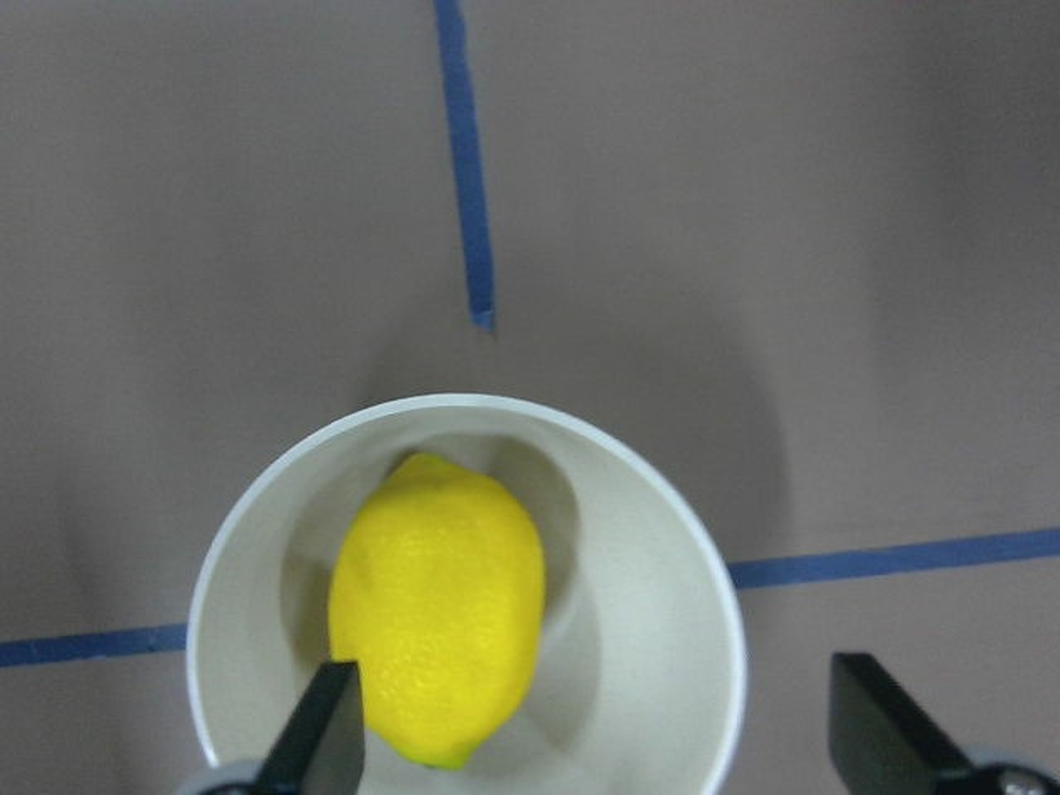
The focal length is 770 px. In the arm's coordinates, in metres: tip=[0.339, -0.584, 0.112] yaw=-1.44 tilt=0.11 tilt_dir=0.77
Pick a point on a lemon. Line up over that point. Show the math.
Lemon: pixel (436, 600)
Spot straight below the gripper: (590, 556)
Gap right in the picture ≈ -0.043 m
Gap up in the picture ≈ 0.001 m
Picture right, in the arm's axes = (cos(yaw), sin(yaw)) = (cos(-1.44), sin(-1.44)) = (0.130, -0.991)
Picture up, in the arm's axes = (-sin(yaw), cos(yaw)) = (0.991, 0.130)
Move = gap right · picture right + gap up · picture up = -0.043 · (0.130, -0.991) + 0.001 · (0.991, 0.130) = (-0.005, 0.043) m
Goal = tip + move = (0.339, -0.584) + (-0.005, 0.043) = (0.334, -0.541) m
Distance to move = √((-0.005)² + 0.043²) = 0.043 m
Lined up to begin with (within 0.02 m)? 0.043 ≥ 0.02, so no
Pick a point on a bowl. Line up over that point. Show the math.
Bowl: pixel (631, 711)
Spot straight below the gripper: (590, 556)
Gap right in the picture ≈ 0.012 m
Gap up in the picture ≈ -0.045 m
Picture right, in the arm's axes = (cos(yaw), sin(yaw)) = (cos(-1.44), sin(-1.44)) = (0.130, -0.991)
Picture up, in the arm's axes = (-sin(yaw), cos(yaw)) = (0.991, 0.130)
Move = gap right · picture right + gap up · picture up = 0.012 · (0.130, -0.991) + (-0.045) · (0.991, 0.130) = (-0.043, -0.018) m
Goal = tip + move = (0.339, -0.584) + (-0.043, -0.018) = (0.296, -0.602) m
Distance to move = √((-0.043)² + (-0.018)²) = 0.047 m
Lined up to begin with (within 0.02 m)? 0.047 ≥ 0.02, so no
